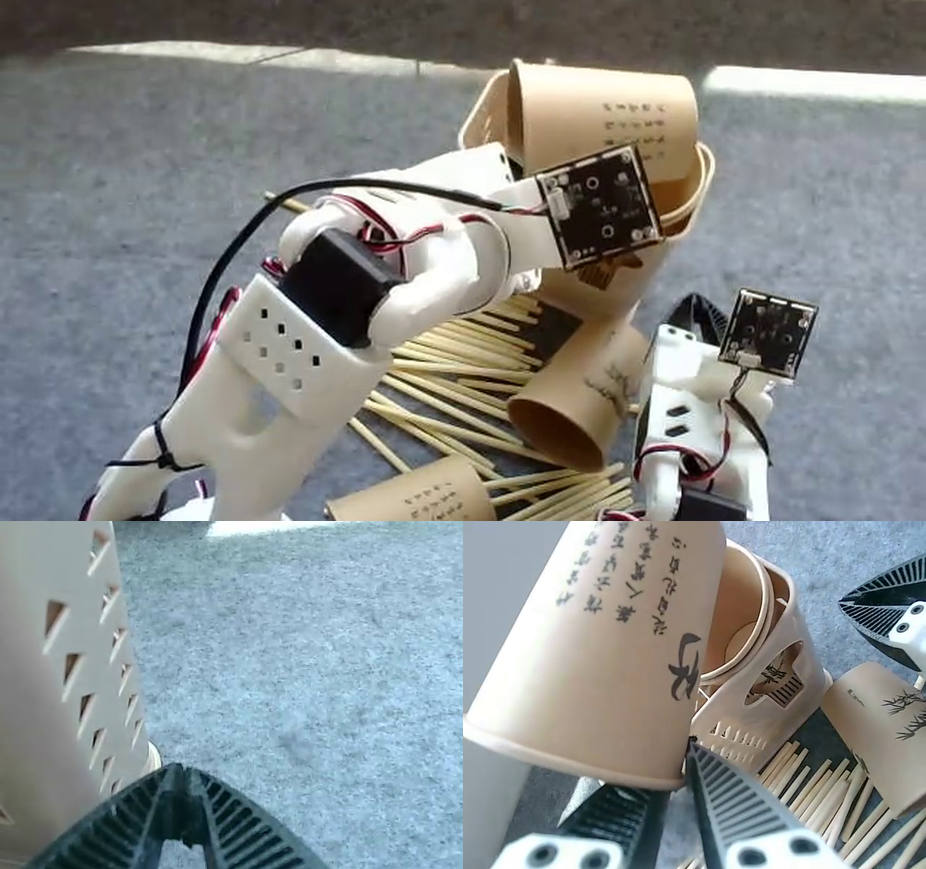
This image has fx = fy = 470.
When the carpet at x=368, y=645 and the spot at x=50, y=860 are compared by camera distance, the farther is the carpet at x=368, y=645.
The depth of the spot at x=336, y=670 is 258mm.
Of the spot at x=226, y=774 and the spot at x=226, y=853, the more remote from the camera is the spot at x=226, y=774.
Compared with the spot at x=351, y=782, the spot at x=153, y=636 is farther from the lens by 57mm.
